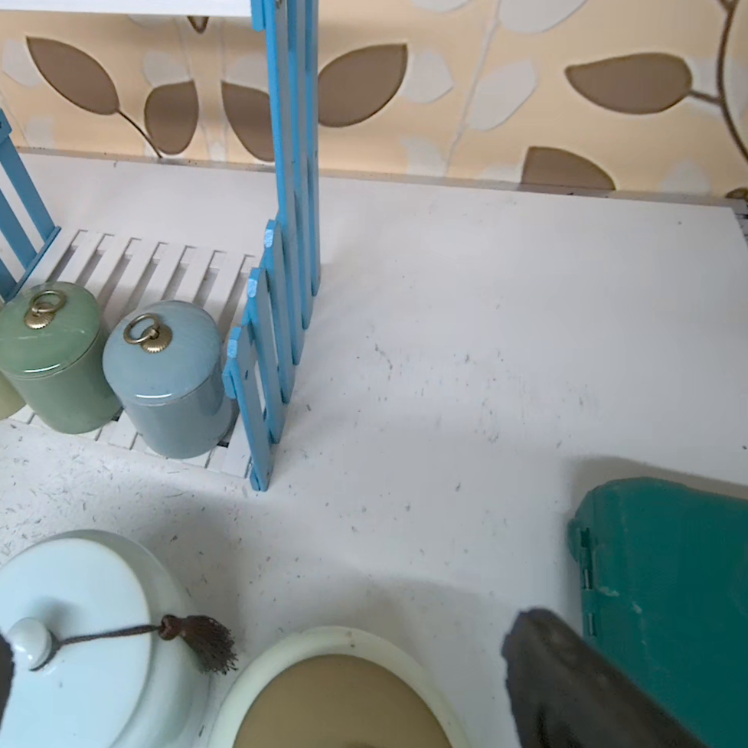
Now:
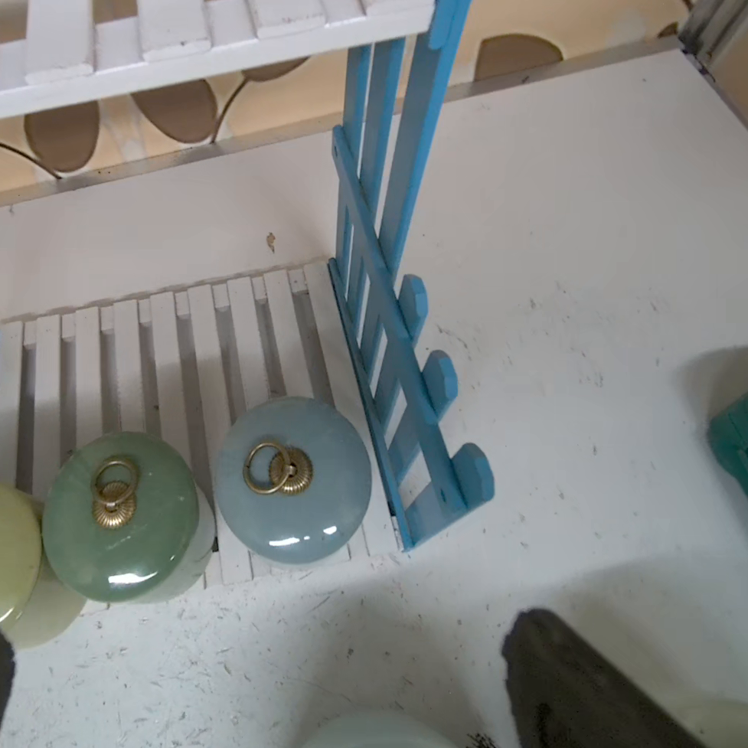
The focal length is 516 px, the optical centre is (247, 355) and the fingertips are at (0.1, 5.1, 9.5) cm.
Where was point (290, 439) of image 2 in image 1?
[168, 321]
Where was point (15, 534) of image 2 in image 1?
out of view
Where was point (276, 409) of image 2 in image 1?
[170, 302]
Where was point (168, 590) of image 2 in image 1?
[66, 423]
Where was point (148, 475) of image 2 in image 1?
[69, 308]
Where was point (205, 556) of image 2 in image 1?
[106, 419]
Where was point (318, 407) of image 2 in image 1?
[199, 312]
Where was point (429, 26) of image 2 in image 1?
[250, 15]
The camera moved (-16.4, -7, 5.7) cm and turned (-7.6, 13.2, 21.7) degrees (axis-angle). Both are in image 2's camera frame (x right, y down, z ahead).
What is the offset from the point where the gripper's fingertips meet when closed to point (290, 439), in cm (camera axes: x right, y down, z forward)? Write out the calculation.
In image 1: (168, 321)
Lens distortion: small
With the camera's turn undone = (168, 321) rotated by (7.6, -13.2, -21.7) degrees = (19, 306)
Shift in x = 19 − 290 = -271 px
Pixels from centre = 19 − 247 = -228 px
Depth = (focal length × move right − pixels from centre × move ahead) ÷ shift = (516 × (-16.4) − (-228) × 5.7) ÷ (-271) = (-8462.4 − (-1299.6)) ÷ (-271) = -7162.8 ÷ (-271) = 26.4 cm
Right of the camera ≈ 2.2 cm
Down from the camera ≈ 4.0 cm
Offset = (right, down, depth) − fingertips = (2.2, 4.0, 26.4) − (0.1, 5.1, 9.5) = (2.1, -1.1, 16.9) cm
Between the fingers? no
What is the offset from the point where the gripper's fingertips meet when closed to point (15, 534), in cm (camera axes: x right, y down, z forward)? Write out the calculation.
In image 1: out of view, so can't triangulate
Depth ≈ 25.9 cm
Right of the camera ≈ -11.7 cm
Down from the camera ≈ 8.4 cm
Offset = (right, down, depth) − fingertips = (-11.7, 8.4, 25.9) − (0.1, 5.1, 9.5) = (-11.8, 3.3, 16.4) cm
Between the fingers? no
